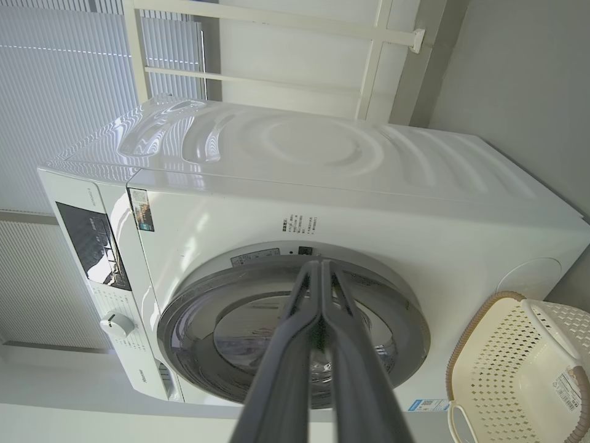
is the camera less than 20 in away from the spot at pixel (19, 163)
No.
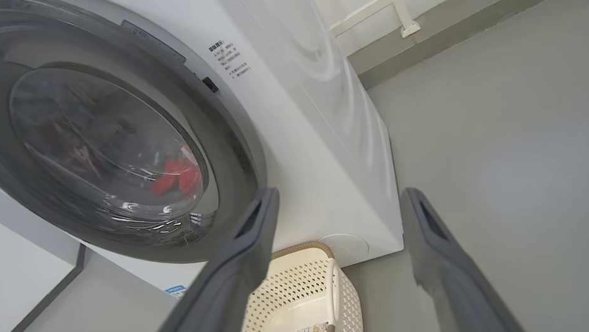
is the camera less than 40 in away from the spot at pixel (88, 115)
Yes.
